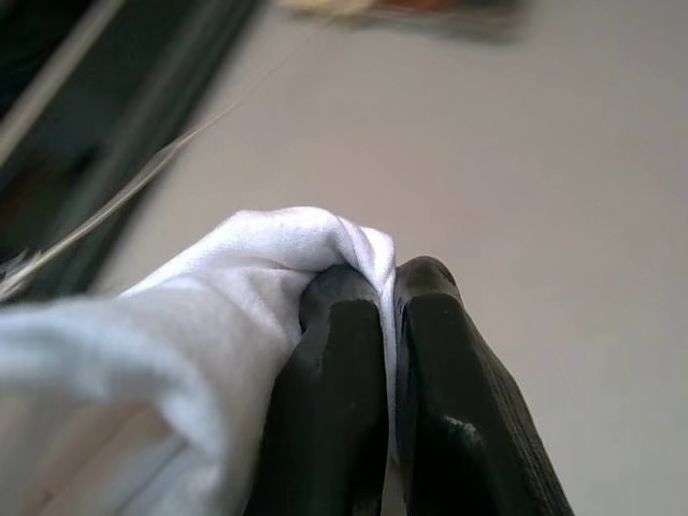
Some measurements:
**For this image, determine the depth of the spot at pixel (381, 253). Give it in millimetres. Tell me briefly.**
Looks like 88 millimeters.

**Camera-to-spot at pixel (282, 263) range? Give it in millimetres. Tell me briefly.**
Looks like 89 millimeters.

**In terms of depth, which comes first from the camera: the spot at pixel (390, 129) or the spot at pixel (390, 382)? Tell me briefly.**
The spot at pixel (390, 382) is nearer the lens.

**Estimate the camera's range to the spot at pixel (371, 30). Give it in millimetres. Tell me briefly.**
Roughly 899 millimeters.

